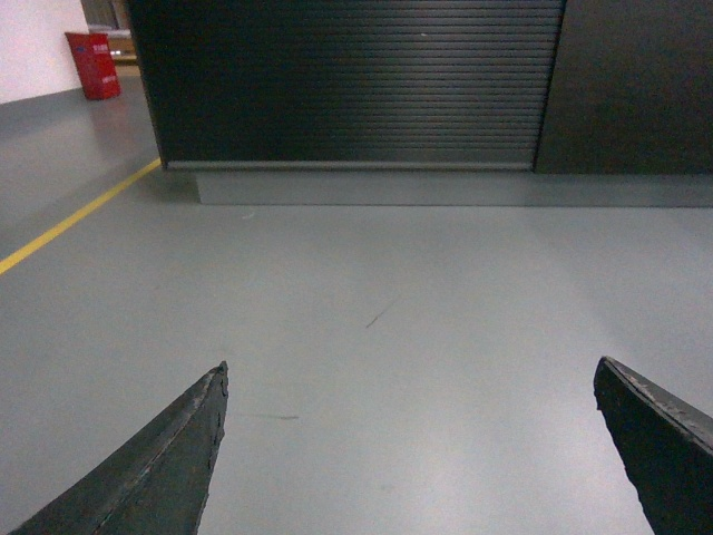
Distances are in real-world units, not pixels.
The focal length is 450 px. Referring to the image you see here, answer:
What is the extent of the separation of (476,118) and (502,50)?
0.216 meters

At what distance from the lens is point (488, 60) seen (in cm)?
142.8

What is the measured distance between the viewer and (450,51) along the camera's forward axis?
1.417m

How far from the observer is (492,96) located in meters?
1.466

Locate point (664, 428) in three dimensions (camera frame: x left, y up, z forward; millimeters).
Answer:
(-51, -26, 76)

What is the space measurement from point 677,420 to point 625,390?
1.2 cm

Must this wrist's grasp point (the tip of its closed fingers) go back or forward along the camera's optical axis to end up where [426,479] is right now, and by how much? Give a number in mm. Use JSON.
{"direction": "forward", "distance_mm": 635}

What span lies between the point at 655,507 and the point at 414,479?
0.720 meters

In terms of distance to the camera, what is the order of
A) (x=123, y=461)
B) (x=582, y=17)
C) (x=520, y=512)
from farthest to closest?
(x=582, y=17) → (x=520, y=512) → (x=123, y=461)

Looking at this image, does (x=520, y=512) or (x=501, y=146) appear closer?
(x=520, y=512)

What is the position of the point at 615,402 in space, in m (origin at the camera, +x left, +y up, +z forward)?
(-0.050, -0.026, 0.090)

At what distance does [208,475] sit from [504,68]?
1596 millimetres

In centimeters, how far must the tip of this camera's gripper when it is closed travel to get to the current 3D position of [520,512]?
71.0

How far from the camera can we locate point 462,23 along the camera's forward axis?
138.2 cm

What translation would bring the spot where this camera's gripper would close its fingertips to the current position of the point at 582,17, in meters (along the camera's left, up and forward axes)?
(-0.644, 0.807, 1.246)

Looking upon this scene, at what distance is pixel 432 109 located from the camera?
4.852 feet

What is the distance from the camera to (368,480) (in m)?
0.736

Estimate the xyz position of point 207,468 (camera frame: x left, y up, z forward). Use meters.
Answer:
(0.032, -0.039, 0.089)

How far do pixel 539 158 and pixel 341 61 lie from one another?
0.736 m

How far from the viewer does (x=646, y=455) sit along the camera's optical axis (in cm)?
8.1

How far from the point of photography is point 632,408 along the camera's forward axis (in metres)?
0.084

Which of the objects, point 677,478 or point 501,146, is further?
point 501,146

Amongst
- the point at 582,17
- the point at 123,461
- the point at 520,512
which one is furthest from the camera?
the point at 582,17

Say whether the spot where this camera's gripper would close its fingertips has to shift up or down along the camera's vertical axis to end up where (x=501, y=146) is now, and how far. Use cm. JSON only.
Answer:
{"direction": "up", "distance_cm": 46.6}

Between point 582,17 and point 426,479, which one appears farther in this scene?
point 582,17

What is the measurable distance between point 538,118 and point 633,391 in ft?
5.232

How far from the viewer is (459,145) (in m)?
1.530
